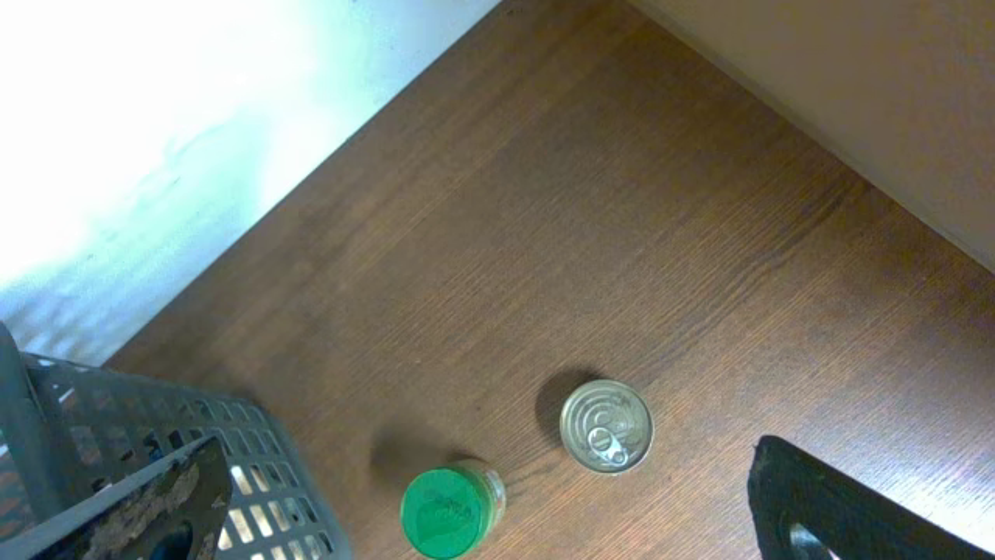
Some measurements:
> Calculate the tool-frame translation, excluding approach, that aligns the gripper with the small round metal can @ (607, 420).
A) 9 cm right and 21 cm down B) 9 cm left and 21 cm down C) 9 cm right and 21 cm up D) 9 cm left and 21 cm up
A)
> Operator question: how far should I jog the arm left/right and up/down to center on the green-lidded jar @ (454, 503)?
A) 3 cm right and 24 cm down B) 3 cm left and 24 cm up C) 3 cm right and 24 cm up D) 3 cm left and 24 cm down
D)
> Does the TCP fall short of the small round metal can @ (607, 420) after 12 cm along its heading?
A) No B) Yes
B)
